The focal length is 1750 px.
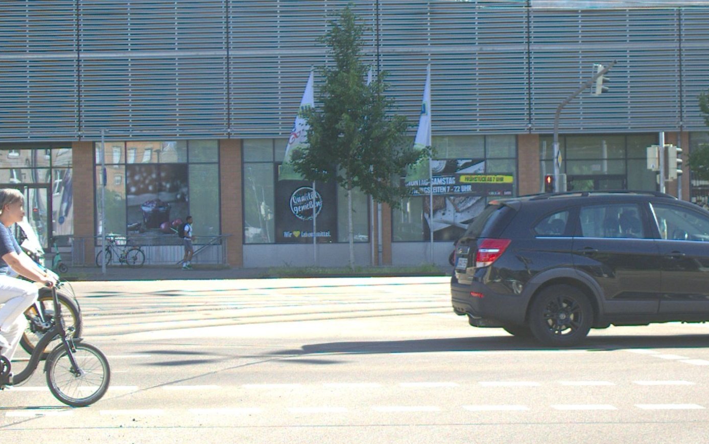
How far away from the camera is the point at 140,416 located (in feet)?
42.6

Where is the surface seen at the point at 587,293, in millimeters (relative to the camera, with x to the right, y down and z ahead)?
(2572, 783, 19405)

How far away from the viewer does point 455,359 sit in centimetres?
1775

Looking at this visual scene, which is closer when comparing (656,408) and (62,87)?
(656,408)

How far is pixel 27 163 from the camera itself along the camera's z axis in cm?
6569

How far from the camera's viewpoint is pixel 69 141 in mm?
65405

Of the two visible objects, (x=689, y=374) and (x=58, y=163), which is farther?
(x=58, y=163)

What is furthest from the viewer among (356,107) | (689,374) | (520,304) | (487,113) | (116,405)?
(487,113)

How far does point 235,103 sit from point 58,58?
21.6ft

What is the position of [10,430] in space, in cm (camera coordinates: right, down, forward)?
(-241, 145, 1219)

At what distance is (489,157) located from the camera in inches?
2483

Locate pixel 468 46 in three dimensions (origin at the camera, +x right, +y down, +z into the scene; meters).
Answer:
(4.04, -6.18, 62.48)

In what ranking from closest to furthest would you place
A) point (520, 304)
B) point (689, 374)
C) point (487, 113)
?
point (689, 374) → point (520, 304) → point (487, 113)

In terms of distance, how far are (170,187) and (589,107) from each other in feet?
50.1

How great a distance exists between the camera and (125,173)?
55862 mm

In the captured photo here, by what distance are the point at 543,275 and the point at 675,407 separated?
5.49 metres

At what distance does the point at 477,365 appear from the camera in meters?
17.1

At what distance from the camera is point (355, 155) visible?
177ft

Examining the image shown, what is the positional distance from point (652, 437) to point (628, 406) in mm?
1696

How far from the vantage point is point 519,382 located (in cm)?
1541

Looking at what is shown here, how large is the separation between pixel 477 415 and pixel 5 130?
51.6 meters

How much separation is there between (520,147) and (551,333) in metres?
44.1

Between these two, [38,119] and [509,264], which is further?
[38,119]
